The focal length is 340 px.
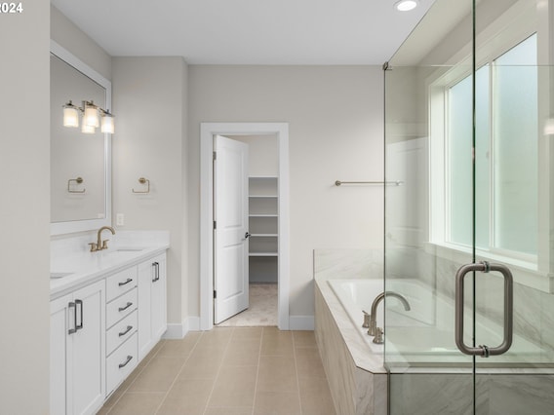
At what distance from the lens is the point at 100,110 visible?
311cm

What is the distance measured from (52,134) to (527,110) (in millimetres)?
2844

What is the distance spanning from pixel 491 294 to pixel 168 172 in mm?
3013

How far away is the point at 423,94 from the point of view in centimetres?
123

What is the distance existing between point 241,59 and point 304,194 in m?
1.48

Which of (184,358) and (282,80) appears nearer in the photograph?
(184,358)

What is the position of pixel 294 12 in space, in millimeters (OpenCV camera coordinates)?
(129, -1459, 2559)

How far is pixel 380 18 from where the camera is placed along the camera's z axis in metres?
2.63

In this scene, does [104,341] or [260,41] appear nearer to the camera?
[104,341]

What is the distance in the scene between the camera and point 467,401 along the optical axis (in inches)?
39.9

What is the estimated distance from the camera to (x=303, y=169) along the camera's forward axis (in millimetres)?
3542

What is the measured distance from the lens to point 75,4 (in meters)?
2.55

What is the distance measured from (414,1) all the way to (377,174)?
1595 mm

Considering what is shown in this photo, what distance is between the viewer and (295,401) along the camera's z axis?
224 cm

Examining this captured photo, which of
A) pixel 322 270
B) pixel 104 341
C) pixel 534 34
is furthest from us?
pixel 322 270

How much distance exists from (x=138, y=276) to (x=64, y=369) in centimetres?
97

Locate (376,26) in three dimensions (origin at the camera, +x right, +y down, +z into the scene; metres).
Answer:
(0.81, -1.47, 2.76)

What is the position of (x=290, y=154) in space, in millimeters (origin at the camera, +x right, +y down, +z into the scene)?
(138, -549, 3544)

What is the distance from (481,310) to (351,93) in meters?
3.00

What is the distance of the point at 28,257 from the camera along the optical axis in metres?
1.08

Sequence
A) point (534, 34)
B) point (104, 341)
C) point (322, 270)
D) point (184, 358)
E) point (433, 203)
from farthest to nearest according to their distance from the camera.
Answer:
point (322, 270) > point (184, 358) > point (104, 341) > point (433, 203) > point (534, 34)

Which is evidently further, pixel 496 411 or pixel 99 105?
pixel 99 105

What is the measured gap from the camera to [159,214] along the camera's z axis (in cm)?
338
